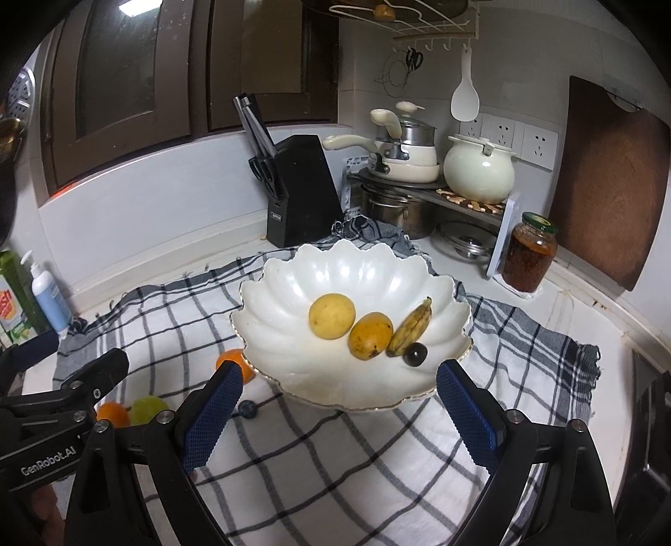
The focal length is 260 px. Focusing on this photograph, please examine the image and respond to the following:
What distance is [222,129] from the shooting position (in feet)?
1.52

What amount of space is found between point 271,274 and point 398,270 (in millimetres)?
193

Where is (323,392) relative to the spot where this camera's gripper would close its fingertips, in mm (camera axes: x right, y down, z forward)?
(-17, 74, 132)

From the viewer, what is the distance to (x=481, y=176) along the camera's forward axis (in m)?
0.41

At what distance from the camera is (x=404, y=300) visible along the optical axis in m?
0.38

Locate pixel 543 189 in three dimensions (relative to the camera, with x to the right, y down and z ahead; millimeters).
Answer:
(463, -225, 419)

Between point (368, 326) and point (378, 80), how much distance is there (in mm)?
663

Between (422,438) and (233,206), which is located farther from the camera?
(233,206)

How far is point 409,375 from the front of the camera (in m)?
0.28

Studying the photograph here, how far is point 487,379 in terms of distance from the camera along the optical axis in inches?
10.98

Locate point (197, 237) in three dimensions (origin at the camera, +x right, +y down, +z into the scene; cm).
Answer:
(-30.5, -11.0, 49.1)

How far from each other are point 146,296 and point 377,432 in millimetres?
453

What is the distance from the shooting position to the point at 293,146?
42.4cm

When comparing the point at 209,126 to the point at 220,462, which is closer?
the point at 220,462

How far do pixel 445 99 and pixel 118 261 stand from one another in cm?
86.5

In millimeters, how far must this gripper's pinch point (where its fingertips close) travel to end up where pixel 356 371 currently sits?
172

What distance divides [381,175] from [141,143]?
52.4 cm

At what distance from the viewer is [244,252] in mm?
533

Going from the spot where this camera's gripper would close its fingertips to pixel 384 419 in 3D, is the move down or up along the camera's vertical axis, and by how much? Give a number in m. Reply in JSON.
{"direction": "down", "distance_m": 0.101}

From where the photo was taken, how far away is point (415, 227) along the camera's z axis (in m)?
0.57

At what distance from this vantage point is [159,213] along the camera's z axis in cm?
41.6

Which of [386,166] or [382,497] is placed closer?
[382,497]

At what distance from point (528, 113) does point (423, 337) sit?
1.814ft

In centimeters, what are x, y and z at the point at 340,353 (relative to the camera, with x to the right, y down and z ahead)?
(0.2, 7.9, 31.2)

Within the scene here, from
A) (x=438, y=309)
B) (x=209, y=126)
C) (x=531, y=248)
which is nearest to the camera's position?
(x=438, y=309)

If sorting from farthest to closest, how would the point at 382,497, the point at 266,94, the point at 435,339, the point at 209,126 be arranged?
the point at 266,94, the point at 209,126, the point at 435,339, the point at 382,497

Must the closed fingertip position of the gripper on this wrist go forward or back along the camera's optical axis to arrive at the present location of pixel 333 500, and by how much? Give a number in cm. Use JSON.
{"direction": "forward", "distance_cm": 4.6}
